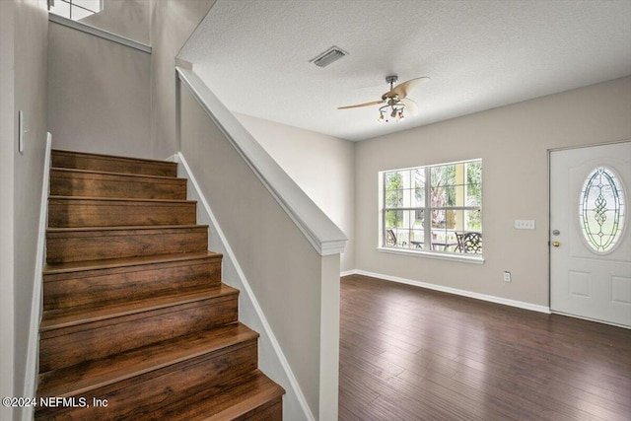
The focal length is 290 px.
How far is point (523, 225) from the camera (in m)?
3.791
